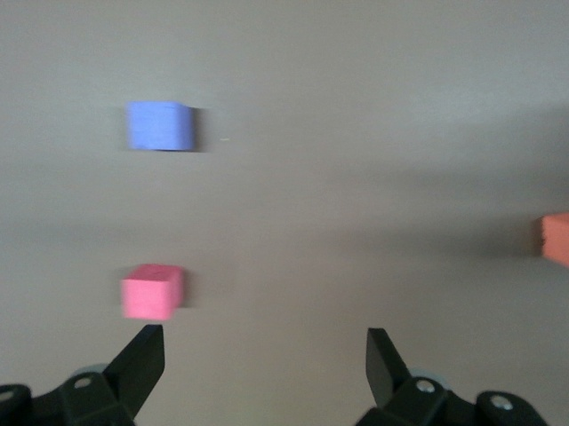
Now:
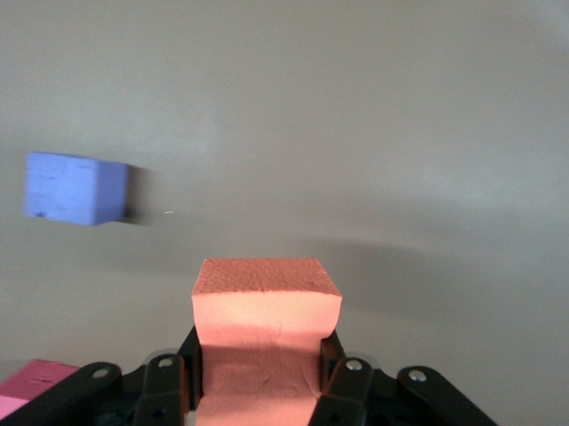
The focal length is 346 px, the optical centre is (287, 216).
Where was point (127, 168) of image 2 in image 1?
[191, 110]
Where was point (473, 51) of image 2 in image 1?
out of view
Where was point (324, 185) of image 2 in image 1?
[338, 102]
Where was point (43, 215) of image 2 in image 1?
[144, 146]
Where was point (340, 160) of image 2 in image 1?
[349, 81]
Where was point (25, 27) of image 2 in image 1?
[102, 13]
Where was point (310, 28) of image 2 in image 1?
out of view
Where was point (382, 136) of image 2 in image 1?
[378, 57]
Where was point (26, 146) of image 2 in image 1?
[115, 104]
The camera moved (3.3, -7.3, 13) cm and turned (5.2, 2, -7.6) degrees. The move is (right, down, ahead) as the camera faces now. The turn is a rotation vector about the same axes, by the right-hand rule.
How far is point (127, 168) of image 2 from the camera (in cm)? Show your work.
In image 1: (191, 110)
Lens distortion: small
With the camera's turn undone = (191, 110) rotated by (-5.2, -2, 7.6) degrees = (193, 130)
Shift in x = 193 - 127 = 66 px
Pixels from centre = 193 - 287 = -94 px
Depth = (focal length * move right - pixels from centre * move ahead) / shift = (346 * 3.3 - (-94) * 13) / 66 = (1141.8 - (-1222)) / 66 = 2363.8 / 66 = 35.8 cm
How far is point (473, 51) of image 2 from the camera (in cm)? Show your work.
In image 1: out of view, so can't triangulate
Estimated depth ~ 34.2 cm
